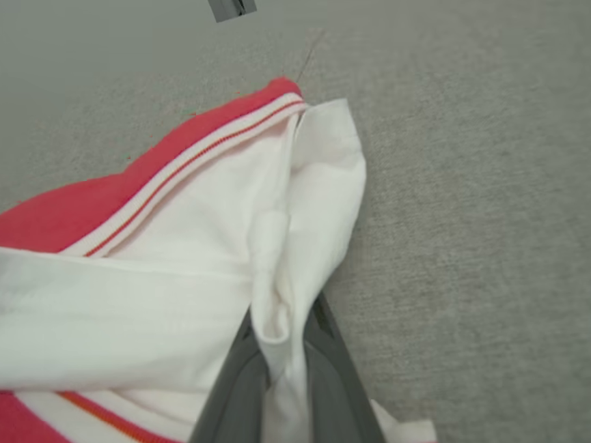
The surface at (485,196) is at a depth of 114 millimeters.
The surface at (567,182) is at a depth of 112 millimeters.
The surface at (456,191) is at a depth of 118 millimeters.
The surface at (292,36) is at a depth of 222 millimeters.
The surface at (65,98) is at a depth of 250 millimeters.
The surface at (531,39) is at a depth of 165 millimeters.
